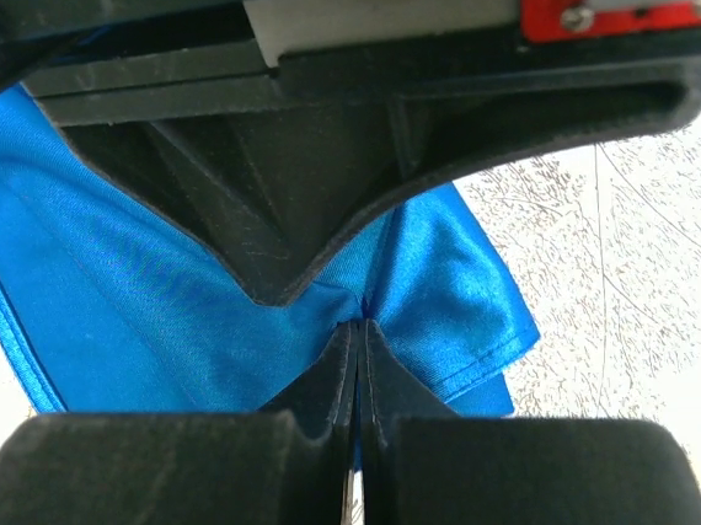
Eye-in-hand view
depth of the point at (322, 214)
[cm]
10.3
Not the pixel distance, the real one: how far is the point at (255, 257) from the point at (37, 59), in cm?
6.5
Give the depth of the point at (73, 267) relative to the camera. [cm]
15.9
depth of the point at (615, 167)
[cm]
15.7
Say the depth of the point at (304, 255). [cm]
11.7
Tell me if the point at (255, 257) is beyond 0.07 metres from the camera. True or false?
true
